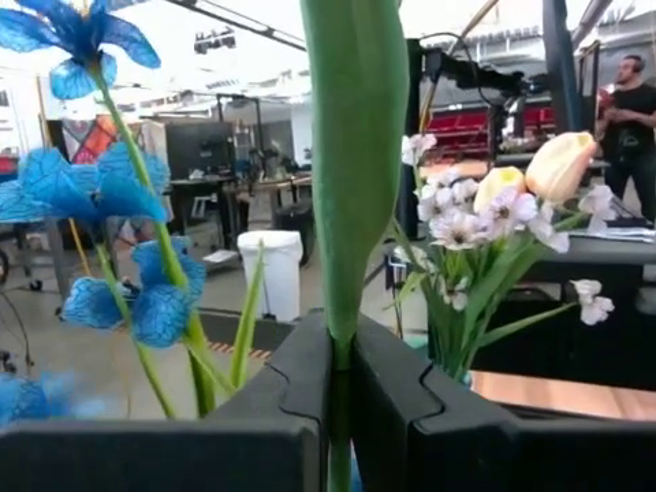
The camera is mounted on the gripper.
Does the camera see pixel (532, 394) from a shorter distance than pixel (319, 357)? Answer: Nope.
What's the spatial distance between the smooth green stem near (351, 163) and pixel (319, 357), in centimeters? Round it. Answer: The real-world distance between the smooth green stem near (351, 163) and pixel (319, 357) is approximately 4 cm.
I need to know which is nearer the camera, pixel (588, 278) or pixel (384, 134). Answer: Of pixel (588, 278) and pixel (384, 134), the one in front from the camera's view is pixel (384, 134).
